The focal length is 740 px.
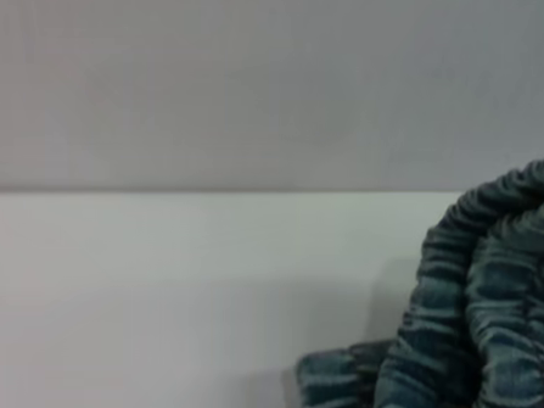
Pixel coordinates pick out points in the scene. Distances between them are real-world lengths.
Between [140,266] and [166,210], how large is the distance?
0.105 feet

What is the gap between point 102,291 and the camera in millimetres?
248

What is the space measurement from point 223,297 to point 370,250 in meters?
0.062

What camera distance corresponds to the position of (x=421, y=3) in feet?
0.824

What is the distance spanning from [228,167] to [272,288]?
2.25 inches

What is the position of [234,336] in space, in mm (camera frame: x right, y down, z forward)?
(-12, 43, 242)

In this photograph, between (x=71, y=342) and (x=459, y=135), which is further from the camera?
(x=459, y=135)

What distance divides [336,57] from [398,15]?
0.026 m

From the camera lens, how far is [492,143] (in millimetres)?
304

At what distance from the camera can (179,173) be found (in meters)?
0.290

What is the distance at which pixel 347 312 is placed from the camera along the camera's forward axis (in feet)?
0.841

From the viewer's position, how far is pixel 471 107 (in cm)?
28.9

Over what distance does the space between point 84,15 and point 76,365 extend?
0.361 ft

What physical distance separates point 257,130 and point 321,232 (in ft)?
0.151

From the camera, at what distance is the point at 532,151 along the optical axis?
31.1cm

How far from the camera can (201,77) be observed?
0.261 meters

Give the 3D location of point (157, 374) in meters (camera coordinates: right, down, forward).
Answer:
(-0.035, 0.052, 0.228)

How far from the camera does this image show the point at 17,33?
239 mm

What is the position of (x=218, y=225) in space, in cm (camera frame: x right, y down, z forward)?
(-2.0, 0.8, 28.1)
